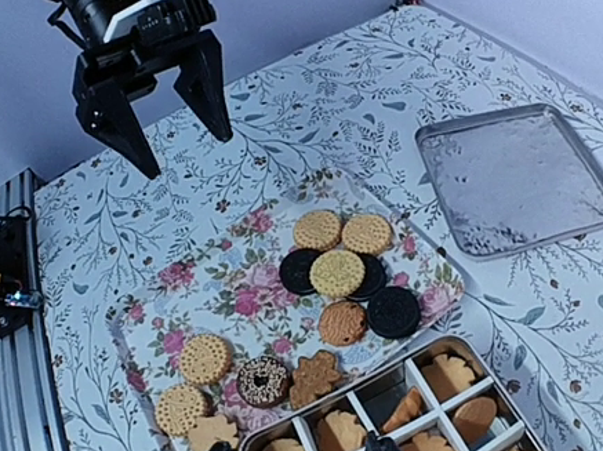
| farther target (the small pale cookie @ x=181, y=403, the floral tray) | the floral tray |
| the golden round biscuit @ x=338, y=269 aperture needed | 4.9 centimeters |
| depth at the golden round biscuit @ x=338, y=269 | 41.0 centimeters |
